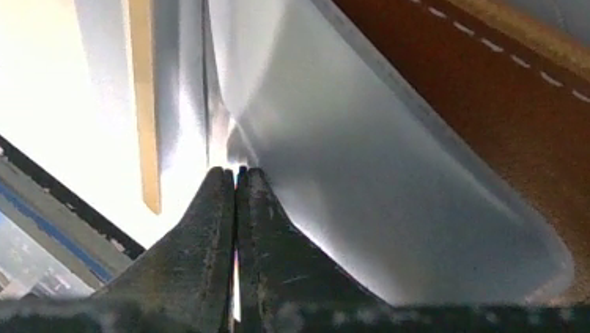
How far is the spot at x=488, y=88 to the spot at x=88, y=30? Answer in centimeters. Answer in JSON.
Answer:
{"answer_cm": 7.8}
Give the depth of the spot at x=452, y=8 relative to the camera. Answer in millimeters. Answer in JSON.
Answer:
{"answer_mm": 77}
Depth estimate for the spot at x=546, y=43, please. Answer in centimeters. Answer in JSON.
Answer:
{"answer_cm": 7.4}
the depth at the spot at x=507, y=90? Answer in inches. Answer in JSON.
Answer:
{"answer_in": 3.2}
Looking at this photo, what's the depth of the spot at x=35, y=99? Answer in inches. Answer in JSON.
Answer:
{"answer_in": 8.1}
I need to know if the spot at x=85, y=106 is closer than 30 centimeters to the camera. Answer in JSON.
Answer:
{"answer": true}
